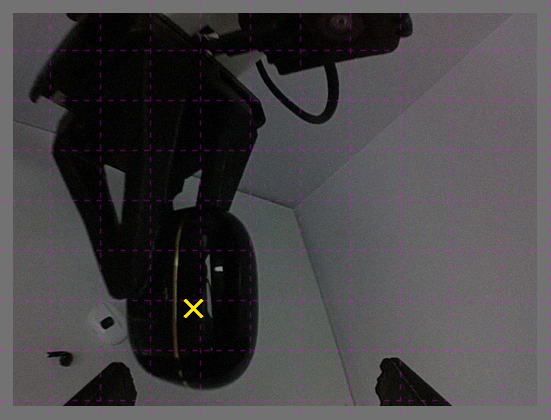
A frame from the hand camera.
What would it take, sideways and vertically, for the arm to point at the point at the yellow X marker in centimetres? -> 1.6 centimeters left, 3.1 centimeters up
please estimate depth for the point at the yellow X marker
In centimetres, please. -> 8.1 centimeters
